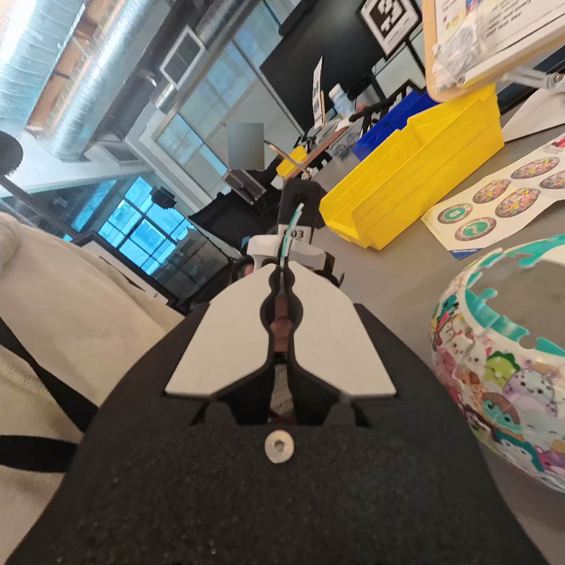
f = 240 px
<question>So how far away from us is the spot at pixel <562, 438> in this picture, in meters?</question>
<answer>0.087 meters</answer>
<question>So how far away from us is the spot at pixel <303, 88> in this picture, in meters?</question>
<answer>3.148 meters</answer>
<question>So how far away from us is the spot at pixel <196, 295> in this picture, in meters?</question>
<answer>4.600 meters</answer>
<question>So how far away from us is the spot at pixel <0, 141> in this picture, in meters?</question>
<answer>1.190 meters</answer>
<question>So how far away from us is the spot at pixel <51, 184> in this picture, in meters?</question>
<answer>2.689 meters</answer>
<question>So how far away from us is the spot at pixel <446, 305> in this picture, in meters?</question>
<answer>0.138 meters</answer>
